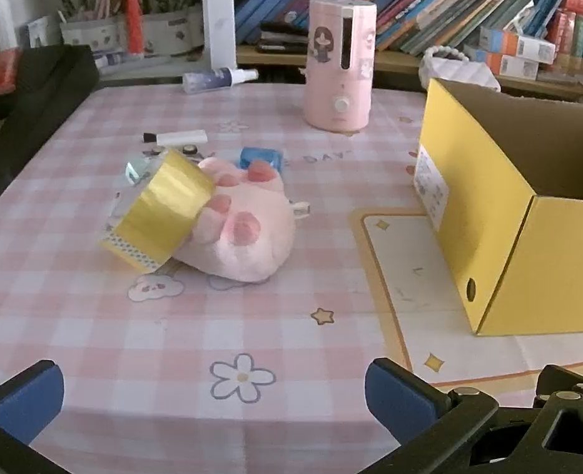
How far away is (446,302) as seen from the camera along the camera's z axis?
0.35m

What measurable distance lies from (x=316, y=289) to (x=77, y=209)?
0.807 feet

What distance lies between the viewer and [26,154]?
50.8 cm

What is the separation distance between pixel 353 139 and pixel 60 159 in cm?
36.1

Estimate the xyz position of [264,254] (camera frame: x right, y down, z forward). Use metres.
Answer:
(-0.018, 0.012, 0.321)

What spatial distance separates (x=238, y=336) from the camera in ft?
1.02

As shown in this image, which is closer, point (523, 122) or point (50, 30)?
point (523, 122)

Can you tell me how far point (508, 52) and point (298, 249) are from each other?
0.65m

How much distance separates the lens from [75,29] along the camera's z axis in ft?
2.64

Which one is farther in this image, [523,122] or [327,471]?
[523,122]

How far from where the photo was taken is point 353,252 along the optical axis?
39.3 cm

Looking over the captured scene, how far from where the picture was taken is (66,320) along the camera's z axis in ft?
1.01

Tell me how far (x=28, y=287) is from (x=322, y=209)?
27.2 cm

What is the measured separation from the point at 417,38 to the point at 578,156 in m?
0.44

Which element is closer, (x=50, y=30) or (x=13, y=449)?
(x=13, y=449)

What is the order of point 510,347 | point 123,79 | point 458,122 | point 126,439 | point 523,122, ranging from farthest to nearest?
point 123,79, point 523,122, point 458,122, point 510,347, point 126,439

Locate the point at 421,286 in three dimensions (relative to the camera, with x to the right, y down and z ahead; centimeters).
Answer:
(10.5, 3.9, 36.5)

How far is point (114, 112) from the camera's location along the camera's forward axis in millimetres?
629

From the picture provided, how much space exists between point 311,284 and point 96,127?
0.40m

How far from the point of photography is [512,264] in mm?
279

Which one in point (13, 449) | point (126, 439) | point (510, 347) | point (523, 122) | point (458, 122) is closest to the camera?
point (13, 449)

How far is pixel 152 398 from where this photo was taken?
0.869 feet

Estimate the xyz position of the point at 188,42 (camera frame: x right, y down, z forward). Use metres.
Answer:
(-0.192, -0.384, 0.850)
